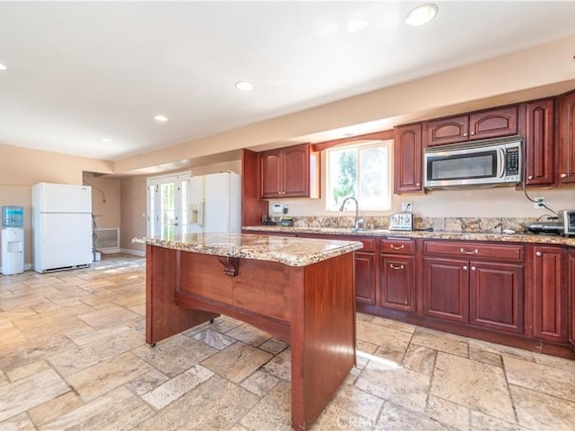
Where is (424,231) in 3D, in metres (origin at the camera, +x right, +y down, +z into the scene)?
(1.50, 0.17, 2.89)

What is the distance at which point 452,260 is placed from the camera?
2459mm

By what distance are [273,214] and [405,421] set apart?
135 inches

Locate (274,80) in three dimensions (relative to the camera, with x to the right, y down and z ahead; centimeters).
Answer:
(-13, -137, 268)

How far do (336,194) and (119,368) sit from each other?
3.14 m

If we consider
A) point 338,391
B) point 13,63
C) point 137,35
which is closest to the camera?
point 338,391

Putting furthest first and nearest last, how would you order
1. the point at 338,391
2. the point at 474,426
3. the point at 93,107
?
the point at 93,107
the point at 338,391
the point at 474,426

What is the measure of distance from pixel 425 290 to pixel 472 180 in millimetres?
1166

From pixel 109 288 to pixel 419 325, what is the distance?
4.20 m

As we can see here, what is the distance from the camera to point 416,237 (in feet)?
8.60

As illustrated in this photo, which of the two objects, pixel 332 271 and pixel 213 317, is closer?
pixel 332 271

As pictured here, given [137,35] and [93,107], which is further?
[93,107]

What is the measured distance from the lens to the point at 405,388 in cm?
170

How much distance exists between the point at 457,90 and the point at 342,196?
1.86 m

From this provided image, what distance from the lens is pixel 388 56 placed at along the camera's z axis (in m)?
2.24

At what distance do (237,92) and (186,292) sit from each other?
85.5 inches

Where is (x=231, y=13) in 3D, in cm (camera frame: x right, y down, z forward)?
(-38, -137, 180)

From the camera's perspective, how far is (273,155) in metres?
4.16

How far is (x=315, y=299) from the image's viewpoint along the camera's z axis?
1.42 meters

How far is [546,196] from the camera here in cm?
252

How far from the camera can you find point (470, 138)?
258 cm

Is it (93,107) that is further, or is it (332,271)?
(93,107)

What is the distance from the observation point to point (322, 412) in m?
1.49
